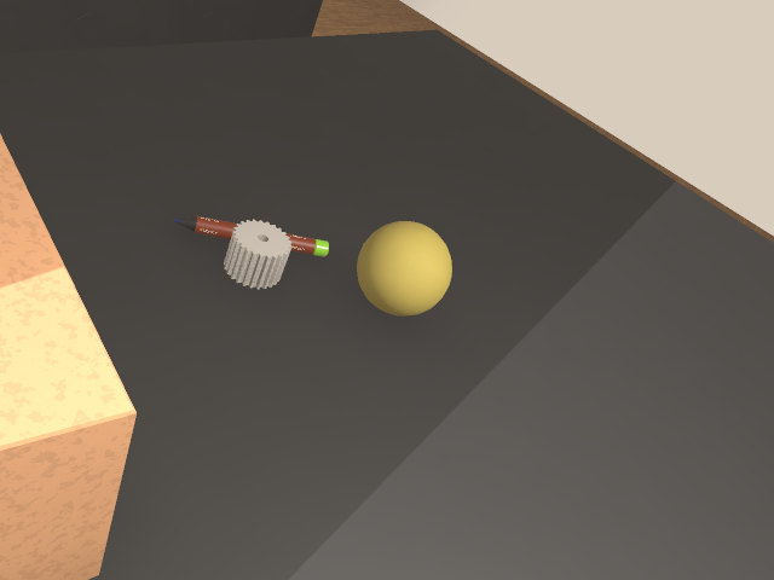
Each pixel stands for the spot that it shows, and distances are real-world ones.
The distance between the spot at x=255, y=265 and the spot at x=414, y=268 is 3 inches.
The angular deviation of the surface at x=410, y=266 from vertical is 39°.
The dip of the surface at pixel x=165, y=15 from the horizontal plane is 90°.
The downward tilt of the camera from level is 35°.
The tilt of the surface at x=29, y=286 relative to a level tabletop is 0°.
